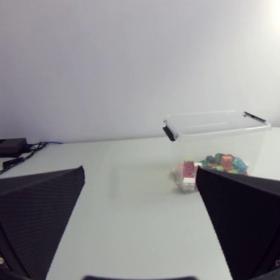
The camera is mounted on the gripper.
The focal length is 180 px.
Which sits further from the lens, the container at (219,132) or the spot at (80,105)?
spot at (80,105)

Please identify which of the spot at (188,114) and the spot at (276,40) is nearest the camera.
spot at (188,114)

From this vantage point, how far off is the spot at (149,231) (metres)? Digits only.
0.362

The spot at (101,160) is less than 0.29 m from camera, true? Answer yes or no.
No.

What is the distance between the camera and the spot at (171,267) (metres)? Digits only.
0.273

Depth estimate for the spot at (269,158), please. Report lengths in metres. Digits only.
0.579

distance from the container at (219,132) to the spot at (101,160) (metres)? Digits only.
0.449

